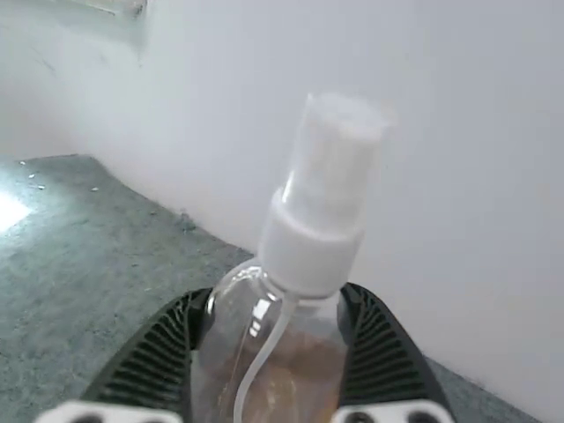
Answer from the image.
**How far apart, point to point, are pixel (x=18, y=353) and pixel (x=42, y=135), in m? Leave out the unit.**
0.560

**Camera-to-pixel (x=31, y=304) range, in m? Leave out the unit.**
0.380

**What's the camera depth reading for pixel (x=42, y=135), in m? Leave out the unit.**
0.757

**distance from camera to pixel (x=457, y=106), in m? Leave out the unit.**
0.387

**Pixel (x=31, y=304) is how far from pixel (x=430, y=337), in m? Leave out the unit.**
0.439

**Does pixel (x=430, y=337) appear deeper in the image than pixel (x=387, y=120)?**
yes

**Which one is less deep in the scene, pixel (x=18, y=353) or pixel (x=447, y=71)?**
pixel (x=18, y=353)

